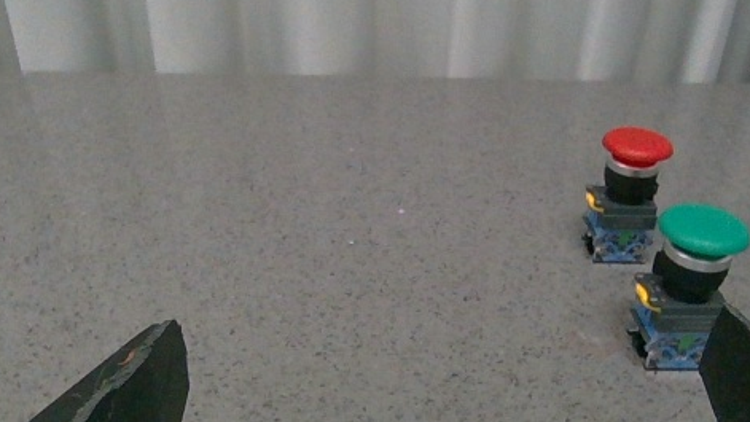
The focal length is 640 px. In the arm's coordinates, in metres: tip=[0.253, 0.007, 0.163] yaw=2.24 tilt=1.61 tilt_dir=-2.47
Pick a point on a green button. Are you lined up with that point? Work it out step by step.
Green button: at (688, 289)
Where the gripper would land if it went straight down: below the picture
Offset right in the picture ≈ 0.135 m
Offset up in the picture ≈ 0.156 m
Picture right, in the arm's axes = (cos(yaw), sin(yaw)) = (cos(2.24), sin(2.24)) = (-0.620, 0.784)
Picture up, in the arm's axes = (-sin(yaw), cos(yaw)) = (-0.784, -0.620)
Move = offset right × picture right + offset up × picture up = 0.135 × (-0.620, 0.784) + 0.156 × (-0.784, -0.620) = (-0.206, 0.009) m
Goal = tip + move = (0.253, 0.007) + (-0.206, 0.009) = (0.047, 0.016) m
Length of the move = √((-0.206)² + 0.009²) = 0.206 m
Lined up (within 0.02 m)? 0.206 ≥ 0.02, so no
